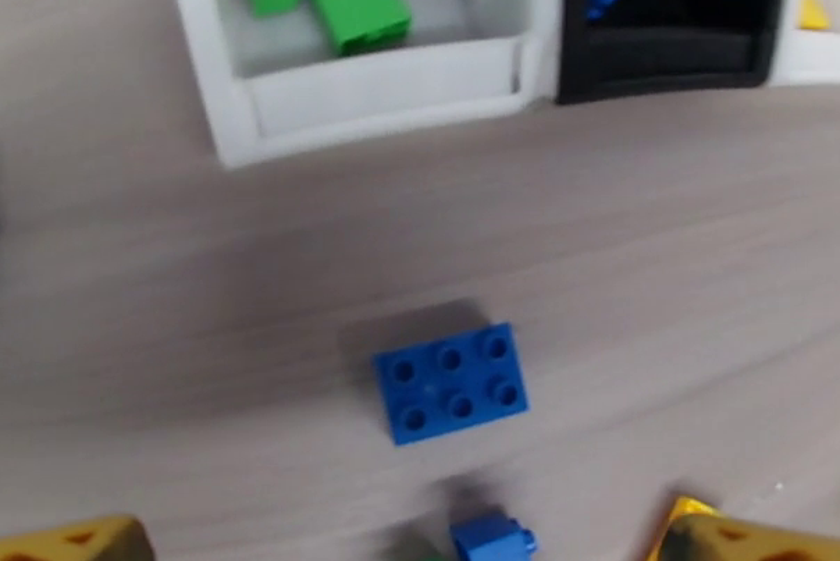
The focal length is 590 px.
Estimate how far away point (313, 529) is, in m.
0.195
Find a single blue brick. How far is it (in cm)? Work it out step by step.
Location: (452, 383)
Opposite edges: (383, 402), (521, 366)
Apparent size = √((521 - 383)² + (402 - 366)²) = 143 px
Real size ≈ 4.8 cm
Depth = focal length × real size / apparent size = 590 × 4.8 / 143 = 19.8 cm
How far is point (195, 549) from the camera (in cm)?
18.9
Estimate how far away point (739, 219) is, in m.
0.233
